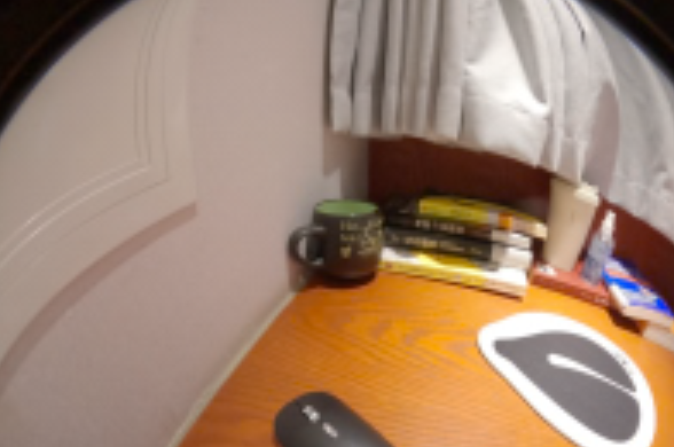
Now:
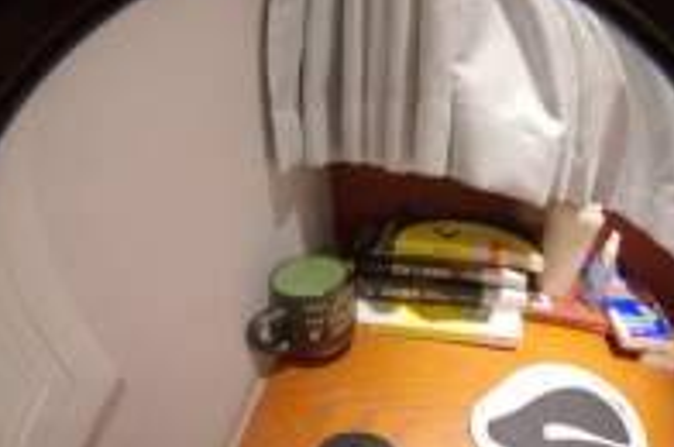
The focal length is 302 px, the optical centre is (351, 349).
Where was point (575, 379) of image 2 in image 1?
[578, 329]
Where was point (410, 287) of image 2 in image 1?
[430, 238]
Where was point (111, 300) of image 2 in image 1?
[210, 151]
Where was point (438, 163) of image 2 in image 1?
[452, 128]
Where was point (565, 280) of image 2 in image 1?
[568, 257]
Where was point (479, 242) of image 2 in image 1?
[490, 209]
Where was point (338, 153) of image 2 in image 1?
[378, 127]
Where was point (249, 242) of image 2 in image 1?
[302, 174]
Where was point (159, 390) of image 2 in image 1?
[217, 235]
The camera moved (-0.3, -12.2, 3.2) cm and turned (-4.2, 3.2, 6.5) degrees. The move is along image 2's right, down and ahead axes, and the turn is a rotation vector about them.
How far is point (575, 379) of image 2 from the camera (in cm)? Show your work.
Same point in image 1: (578, 329)
Lens distortion: too large to triangulate
Depth by eye ≈ 30.1 cm
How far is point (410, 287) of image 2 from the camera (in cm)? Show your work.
Same point in image 1: (430, 238)
Lens distortion: too large to triangulate
Depth by eye ≈ 36.0 cm
